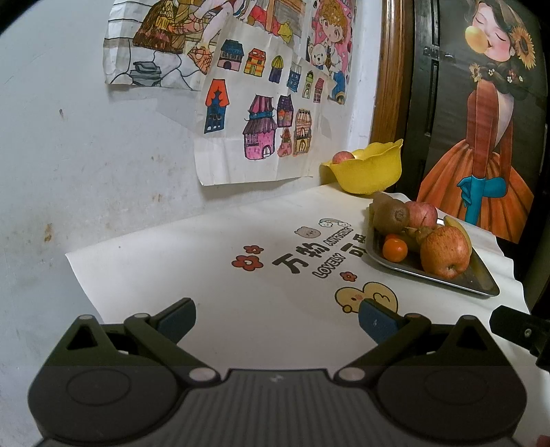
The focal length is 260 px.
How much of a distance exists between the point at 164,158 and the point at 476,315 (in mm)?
411

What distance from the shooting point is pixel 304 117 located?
0.50 metres

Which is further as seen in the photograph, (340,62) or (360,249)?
(340,62)

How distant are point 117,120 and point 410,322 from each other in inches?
12.01

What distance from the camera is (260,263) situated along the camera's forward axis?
264 millimetres

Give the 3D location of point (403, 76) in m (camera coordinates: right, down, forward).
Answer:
(0.404, -0.516, 0.617)

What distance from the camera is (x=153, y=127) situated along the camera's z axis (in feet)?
0.84

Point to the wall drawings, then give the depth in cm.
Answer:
(254,113), 38.3 cm

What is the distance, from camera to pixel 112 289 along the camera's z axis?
7.28 inches

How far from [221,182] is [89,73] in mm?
240

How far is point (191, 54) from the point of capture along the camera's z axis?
0.816 ft

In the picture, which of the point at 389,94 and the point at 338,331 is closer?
the point at 338,331

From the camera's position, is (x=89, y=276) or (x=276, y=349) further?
(x=89, y=276)

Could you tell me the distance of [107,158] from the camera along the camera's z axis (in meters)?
0.22

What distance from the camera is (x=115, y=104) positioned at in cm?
20.4

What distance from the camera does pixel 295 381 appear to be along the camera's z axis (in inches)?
2.14

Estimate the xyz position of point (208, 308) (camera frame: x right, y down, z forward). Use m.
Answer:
(-0.054, 0.056, 0.191)

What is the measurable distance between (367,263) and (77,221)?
1.106 ft
